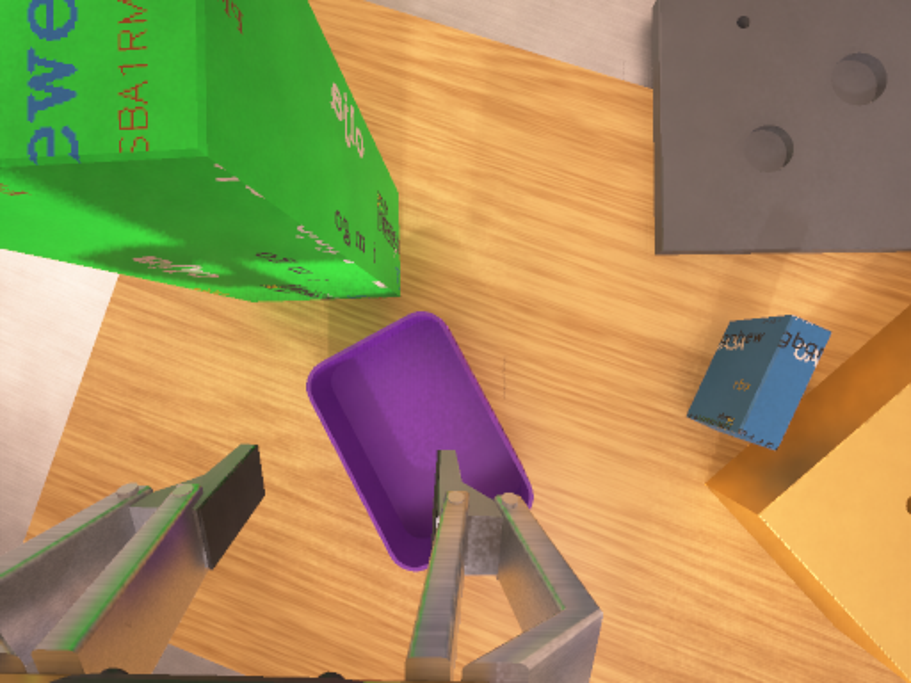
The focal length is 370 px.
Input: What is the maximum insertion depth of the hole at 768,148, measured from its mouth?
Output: Roughly 4 millimeters.
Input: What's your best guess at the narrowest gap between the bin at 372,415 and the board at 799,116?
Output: Roughly 115 millimeters.
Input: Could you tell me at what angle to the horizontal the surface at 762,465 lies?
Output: Roughly 90°.
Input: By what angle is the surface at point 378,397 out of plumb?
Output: Roughly 90°.
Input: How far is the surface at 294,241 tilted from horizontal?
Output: Roughly 90°.
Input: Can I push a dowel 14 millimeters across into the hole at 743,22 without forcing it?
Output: No.
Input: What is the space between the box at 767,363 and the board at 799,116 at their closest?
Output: Roughly 36 millimeters.
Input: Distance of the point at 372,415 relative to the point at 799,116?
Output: Roughly 268 millimeters.
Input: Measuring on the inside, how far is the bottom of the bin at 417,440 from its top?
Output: Roughly 26 millimeters.
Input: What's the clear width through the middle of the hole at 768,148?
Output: Roughly 24 millimeters.
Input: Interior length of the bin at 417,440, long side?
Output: Roughly 105 millimeters.
